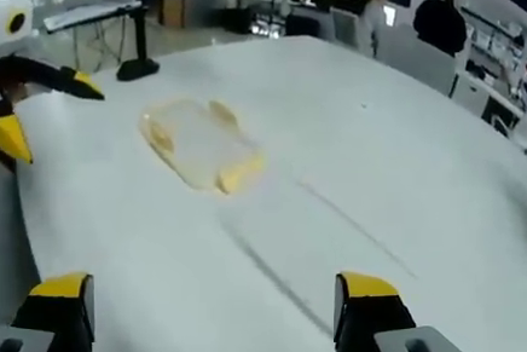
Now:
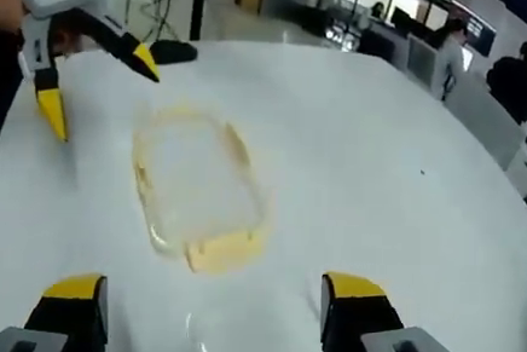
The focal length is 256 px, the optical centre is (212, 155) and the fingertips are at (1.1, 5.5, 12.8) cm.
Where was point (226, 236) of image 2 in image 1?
[241, 165]
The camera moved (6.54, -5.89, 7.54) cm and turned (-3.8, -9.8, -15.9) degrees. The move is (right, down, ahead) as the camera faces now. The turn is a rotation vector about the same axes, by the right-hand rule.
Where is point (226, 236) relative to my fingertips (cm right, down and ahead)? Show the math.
Match in image 1: (241, 165)
Lens distortion: small
Without the rotation = (241, 165) rotated by (3.8, 9.8, 15.9) degrees = (284, 162)
Shift in y = 162 - 236 = -74 px
Pixels from centre = 162 - 155 = 7 px
Depth = (focal length × move down - pixels from centre × move ahead) / shift = (256 × (-5.89) - 7 × 7.54) / (-74) = (-1507.84 - 52.78) / (-74) = -1560.62 / (-74) = 21.1 cm
Right of the camera ≈ 1.2 cm
Down from the camera ≈ 6.9 cm
Offset = (right, down, depth) - fingertips = (1.2, 6.9, 21.1) - (1.1, 5.5, 12.8) = (0.1, 1.4, 8.3) cm
If I closed now, would that point be between the fingertips? no
